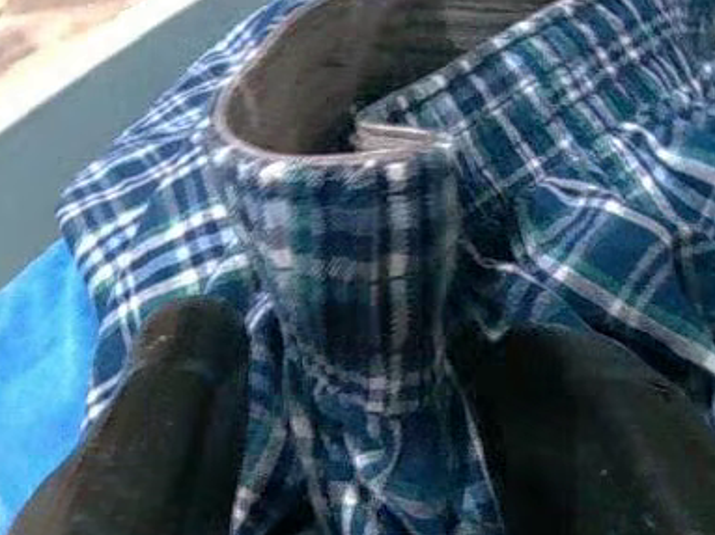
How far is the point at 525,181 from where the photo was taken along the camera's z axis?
4.75 inches

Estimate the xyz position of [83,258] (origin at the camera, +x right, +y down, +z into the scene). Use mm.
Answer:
(-66, -2, 181)

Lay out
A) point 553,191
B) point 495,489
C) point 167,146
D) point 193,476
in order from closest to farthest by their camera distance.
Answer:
point 193,476, point 495,489, point 553,191, point 167,146

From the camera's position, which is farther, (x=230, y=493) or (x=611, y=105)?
(x=611, y=105)

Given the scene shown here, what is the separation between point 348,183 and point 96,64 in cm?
27.5

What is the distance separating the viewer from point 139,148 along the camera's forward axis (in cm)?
20.3

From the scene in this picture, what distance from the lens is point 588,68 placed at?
130 mm

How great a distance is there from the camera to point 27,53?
58.12 inches

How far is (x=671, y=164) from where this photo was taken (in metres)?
0.124

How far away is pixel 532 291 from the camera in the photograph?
0.105 meters

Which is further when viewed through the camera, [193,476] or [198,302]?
[198,302]

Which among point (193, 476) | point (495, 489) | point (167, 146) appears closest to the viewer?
point (193, 476)

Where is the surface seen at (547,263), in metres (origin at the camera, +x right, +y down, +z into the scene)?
(0.026, 0.000, 0.107)

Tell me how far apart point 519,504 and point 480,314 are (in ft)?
0.095

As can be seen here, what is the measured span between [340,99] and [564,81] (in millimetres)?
39

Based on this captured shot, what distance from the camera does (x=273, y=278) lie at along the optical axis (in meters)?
0.078

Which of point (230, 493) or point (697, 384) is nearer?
point (230, 493)

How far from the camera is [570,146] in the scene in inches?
4.92

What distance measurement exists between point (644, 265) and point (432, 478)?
1.70 inches

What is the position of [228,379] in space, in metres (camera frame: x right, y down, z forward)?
(-0.013, 0.012, 0.078)

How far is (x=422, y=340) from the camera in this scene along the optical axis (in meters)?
0.081

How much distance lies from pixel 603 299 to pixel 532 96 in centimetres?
3.8

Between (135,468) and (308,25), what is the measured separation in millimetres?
71
